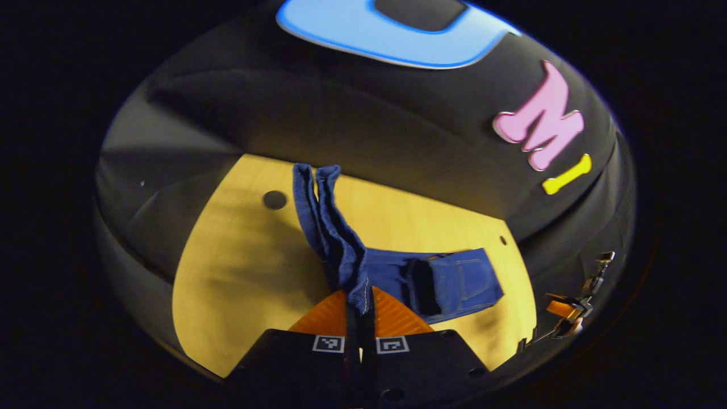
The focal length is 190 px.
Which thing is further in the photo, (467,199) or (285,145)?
(467,199)

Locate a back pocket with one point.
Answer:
(468, 278)

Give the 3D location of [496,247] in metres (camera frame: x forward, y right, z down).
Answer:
(0.519, 0.497, 0.175)

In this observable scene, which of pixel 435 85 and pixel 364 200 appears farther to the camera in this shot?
pixel 364 200

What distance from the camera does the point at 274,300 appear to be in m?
0.215

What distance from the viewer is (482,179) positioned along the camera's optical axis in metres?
0.395

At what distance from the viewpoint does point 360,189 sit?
1.498 ft

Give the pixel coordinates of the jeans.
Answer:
(392, 272)

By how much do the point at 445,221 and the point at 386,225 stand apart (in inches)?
8.33

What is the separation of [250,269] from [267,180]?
0.226m

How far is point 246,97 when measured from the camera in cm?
19.4

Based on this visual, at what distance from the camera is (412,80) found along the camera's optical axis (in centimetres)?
18.5

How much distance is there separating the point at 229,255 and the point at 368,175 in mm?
349

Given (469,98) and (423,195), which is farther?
(423,195)

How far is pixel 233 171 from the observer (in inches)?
13.39

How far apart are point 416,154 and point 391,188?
179 mm

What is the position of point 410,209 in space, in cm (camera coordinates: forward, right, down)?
(47.4, 12.7, 1.0)

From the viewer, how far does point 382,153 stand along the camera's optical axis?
0.341 metres

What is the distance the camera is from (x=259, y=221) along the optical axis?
29.4cm
